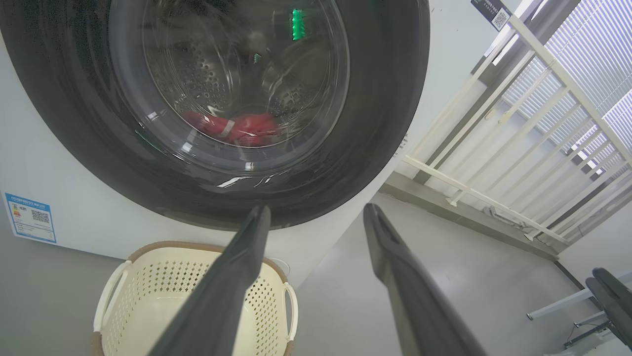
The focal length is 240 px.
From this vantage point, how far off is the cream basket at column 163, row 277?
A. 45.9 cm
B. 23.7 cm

A

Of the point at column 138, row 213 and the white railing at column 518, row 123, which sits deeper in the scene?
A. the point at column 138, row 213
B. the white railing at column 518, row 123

B

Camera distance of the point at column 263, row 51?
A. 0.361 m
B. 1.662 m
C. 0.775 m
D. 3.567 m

A

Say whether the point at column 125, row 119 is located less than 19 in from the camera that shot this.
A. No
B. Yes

B

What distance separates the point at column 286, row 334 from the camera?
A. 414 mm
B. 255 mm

A

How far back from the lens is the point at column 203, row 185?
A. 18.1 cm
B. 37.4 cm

B

